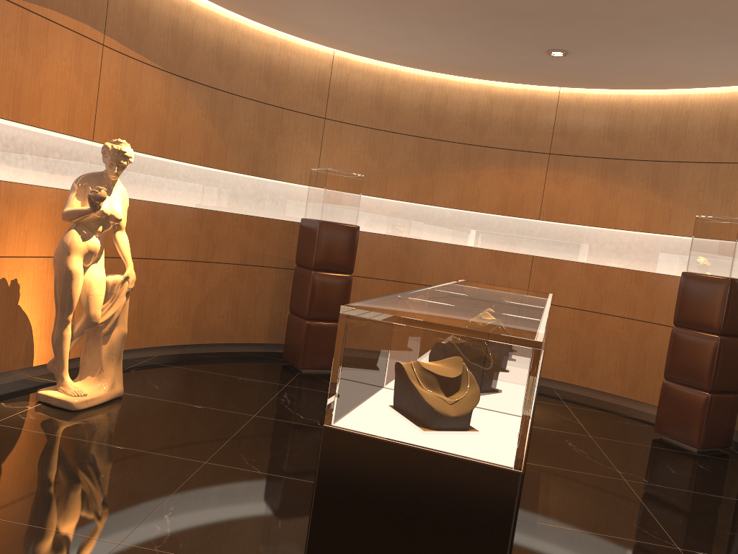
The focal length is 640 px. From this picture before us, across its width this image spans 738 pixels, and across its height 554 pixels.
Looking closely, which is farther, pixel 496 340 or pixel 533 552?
pixel 533 552

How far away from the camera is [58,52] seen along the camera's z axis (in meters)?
4.56

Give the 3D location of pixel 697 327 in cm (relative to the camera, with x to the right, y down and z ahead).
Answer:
(281, 43, 548)

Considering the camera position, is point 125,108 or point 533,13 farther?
point 125,108

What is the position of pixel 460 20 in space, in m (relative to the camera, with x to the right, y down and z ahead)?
(0.77, -2.15, 5.36)

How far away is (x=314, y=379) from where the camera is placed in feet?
19.8

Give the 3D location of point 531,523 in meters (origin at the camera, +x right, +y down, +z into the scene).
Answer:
(0.89, 1.35, 3.51)

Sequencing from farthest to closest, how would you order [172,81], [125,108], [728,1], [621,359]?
[621,359], [172,81], [125,108], [728,1]

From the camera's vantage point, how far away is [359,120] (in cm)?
708

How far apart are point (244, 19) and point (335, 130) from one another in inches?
57.3

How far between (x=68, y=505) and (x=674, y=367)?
4871 millimetres

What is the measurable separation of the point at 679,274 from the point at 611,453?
92.5 inches

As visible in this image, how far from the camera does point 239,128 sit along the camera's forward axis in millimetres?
6368

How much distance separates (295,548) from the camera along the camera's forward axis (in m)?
2.88

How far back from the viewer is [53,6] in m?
4.46

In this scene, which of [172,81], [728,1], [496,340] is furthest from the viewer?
[172,81]

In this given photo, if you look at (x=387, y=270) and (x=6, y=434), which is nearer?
(x=6, y=434)

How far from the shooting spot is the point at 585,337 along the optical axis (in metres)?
7.01

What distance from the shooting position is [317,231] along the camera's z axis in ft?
20.1

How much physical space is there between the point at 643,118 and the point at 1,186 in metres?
5.97

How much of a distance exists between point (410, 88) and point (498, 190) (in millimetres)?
1526

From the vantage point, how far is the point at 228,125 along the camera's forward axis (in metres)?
6.28

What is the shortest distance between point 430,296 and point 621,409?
4766 mm
